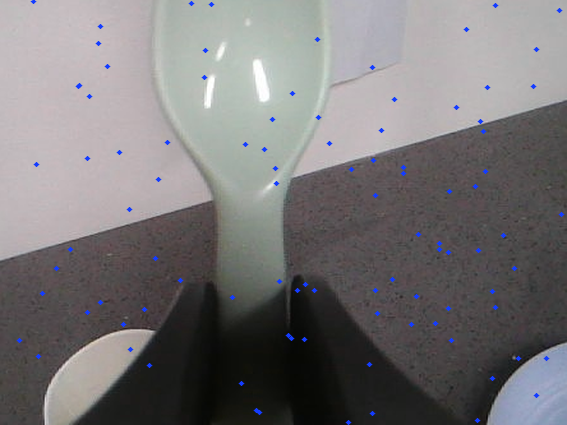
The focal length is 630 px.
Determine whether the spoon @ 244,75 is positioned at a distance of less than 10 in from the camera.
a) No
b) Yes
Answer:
b)
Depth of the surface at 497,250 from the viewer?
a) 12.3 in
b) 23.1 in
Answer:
b)
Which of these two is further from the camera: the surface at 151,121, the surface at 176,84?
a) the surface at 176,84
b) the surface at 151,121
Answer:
b)
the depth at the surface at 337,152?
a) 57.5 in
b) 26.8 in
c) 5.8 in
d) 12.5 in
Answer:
b)
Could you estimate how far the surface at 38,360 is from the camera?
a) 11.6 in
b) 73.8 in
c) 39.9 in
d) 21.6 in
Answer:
d)
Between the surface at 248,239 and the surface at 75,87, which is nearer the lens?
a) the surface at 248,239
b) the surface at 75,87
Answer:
a)
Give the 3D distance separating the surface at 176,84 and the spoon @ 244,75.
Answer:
0.5 in.
